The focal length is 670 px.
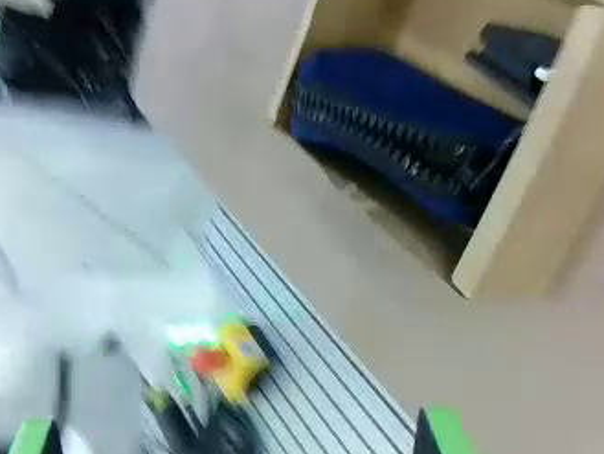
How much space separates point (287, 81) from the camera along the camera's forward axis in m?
0.51

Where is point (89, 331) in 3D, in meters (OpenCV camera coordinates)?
(-0.286, 0.142, 0.862)

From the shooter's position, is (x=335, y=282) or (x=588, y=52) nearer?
(x=588, y=52)

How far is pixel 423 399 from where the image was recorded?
501 millimetres

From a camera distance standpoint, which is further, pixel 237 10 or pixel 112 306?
pixel 112 306

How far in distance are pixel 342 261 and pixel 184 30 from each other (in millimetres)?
422

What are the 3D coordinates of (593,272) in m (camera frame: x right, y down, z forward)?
(0.186, 0.028, 0.395)

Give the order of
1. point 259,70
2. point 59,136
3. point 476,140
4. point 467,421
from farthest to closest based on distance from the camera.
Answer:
point 59,136
point 259,70
point 467,421
point 476,140

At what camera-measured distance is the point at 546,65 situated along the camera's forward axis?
0.40 metres

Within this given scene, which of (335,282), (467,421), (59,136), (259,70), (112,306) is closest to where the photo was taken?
(467,421)

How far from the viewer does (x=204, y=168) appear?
2.554 ft

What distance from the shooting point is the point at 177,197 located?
6.642ft

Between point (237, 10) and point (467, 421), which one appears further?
point (237, 10)

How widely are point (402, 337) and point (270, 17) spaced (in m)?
0.36

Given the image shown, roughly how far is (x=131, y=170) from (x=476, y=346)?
5.380 feet

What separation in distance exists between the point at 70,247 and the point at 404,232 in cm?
159.3

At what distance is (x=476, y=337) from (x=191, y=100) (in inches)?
19.39

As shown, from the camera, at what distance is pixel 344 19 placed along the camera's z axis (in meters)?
0.51

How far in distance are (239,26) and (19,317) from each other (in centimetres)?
45.3

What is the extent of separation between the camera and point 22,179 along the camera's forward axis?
1.76 meters

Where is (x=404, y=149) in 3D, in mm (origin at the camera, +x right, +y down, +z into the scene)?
(62, -46, 397)

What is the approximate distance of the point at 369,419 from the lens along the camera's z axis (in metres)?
0.73

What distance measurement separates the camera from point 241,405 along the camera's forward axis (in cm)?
93.3
